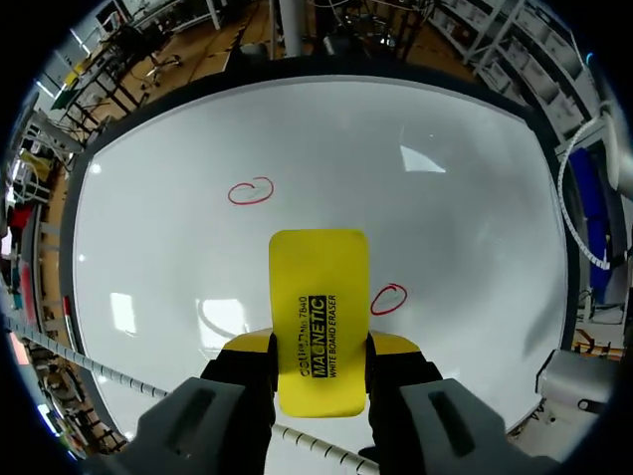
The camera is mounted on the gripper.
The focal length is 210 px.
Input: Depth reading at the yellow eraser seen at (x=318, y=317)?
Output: 87 mm
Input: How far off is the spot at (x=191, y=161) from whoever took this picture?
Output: 188 mm
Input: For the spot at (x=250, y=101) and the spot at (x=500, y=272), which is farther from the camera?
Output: the spot at (x=250, y=101)
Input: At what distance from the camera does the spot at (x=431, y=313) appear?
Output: 162 mm
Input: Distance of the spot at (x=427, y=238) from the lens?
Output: 173 mm
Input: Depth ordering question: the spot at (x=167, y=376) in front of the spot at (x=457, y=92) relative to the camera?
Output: yes
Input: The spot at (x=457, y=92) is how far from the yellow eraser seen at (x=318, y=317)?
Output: 352 mm
